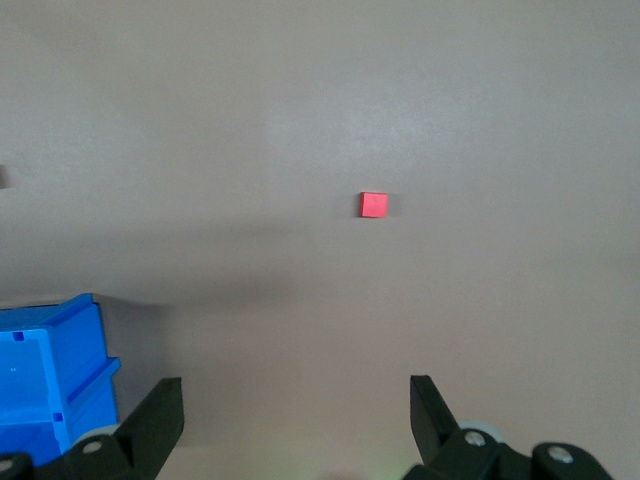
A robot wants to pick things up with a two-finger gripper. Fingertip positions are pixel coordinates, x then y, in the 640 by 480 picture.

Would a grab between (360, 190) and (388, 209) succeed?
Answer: Yes

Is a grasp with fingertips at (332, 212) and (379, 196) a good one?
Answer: No

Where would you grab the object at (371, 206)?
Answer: [[354, 203], [390, 204]]

